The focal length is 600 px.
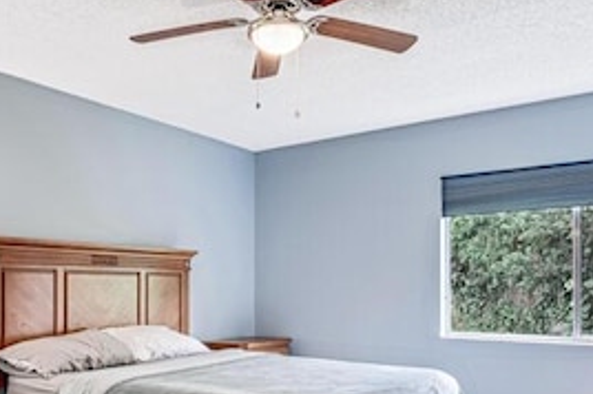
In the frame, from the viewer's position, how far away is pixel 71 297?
12.4ft

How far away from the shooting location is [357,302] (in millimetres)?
5064

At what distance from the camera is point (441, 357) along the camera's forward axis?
463 centimetres

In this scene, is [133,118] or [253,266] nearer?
[133,118]

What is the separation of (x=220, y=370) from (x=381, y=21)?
202 centimetres

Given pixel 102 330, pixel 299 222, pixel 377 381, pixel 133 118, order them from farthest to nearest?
pixel 299 222 → pixel 133 118 → pixel 102 330 → pixel 377 381

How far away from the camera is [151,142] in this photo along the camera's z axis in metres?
4.69

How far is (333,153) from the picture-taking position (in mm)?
5368

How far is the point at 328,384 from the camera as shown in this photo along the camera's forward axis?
116 inches

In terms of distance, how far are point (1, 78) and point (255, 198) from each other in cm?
267

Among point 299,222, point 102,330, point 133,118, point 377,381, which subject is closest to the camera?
point 377,381

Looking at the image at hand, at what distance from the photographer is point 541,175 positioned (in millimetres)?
4495

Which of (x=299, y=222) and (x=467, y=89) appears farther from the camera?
(x=299, y=222)

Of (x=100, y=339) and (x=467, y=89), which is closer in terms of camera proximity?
(x=100, y=339)

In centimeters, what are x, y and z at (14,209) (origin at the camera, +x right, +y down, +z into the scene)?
(-176, 9, 360)

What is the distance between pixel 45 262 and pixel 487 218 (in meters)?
3.22

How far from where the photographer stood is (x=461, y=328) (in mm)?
4725

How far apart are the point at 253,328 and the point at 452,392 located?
101 inches

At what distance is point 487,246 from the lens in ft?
15.5

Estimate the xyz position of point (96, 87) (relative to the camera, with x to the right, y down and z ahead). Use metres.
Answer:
(-1.32, -0.69, 3.93)

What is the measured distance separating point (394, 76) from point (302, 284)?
217cm

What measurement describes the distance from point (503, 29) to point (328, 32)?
3.62ft

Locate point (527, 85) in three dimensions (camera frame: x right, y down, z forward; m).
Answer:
(1.44, -0.66, 4.15)
